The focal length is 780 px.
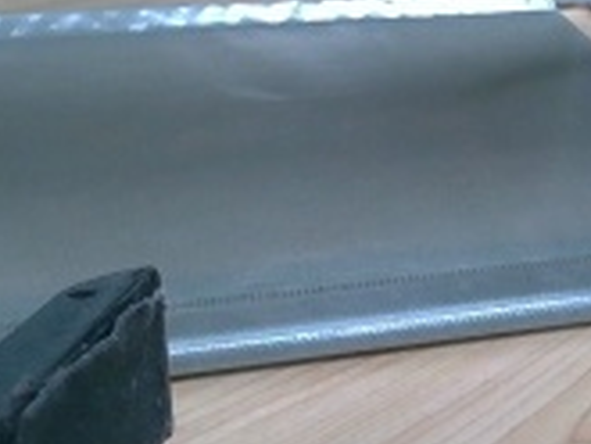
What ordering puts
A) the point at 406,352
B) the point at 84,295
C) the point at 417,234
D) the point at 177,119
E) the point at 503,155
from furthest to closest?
the point at 177,119, the point at 503,155, the point at 417,234, the point at 406,352, the point at 84,295

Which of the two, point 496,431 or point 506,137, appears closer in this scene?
point 496,431

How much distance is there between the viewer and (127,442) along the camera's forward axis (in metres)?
0.092

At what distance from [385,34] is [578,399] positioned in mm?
259

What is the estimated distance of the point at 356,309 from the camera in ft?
0.735

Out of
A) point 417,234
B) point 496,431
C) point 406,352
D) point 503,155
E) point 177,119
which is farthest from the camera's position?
point 177,119

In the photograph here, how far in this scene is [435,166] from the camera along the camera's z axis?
0.293 m

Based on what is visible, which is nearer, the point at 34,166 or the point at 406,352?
the point at 406,352

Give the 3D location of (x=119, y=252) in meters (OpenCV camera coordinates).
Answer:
(-0.055, 0.010, 0.256)

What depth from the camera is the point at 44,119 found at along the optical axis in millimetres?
336

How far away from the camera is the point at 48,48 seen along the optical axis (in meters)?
0.400

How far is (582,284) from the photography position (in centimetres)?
22.7

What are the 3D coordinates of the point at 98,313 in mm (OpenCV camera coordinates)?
(-22, 10, 91)

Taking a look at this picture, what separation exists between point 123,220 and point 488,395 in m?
0.139

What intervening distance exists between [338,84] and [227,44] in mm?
71

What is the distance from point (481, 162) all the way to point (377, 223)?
0.059m

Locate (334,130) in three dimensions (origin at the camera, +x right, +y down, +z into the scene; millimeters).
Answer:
(17, -37, 319)

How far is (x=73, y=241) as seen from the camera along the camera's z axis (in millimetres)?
262

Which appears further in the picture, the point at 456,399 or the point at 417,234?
the point at 417,234

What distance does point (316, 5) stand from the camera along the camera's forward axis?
42.8 centimetres

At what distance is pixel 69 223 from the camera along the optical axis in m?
0.270

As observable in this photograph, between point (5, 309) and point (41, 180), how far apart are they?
7.2cm

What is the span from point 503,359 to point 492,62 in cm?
20.8
